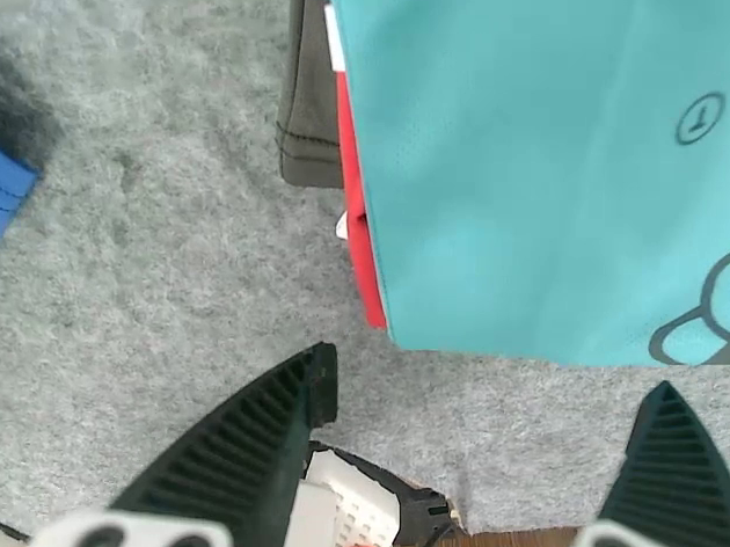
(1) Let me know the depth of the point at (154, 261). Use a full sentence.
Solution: In camera coordinates, the point at (154, 261) has a depth of 20.7 centimetres.
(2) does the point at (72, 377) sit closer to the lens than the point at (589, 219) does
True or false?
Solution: false
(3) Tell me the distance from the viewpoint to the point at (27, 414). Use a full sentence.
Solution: The point at (27, 414) lies at roughly 25.9 centimetres from the camera.
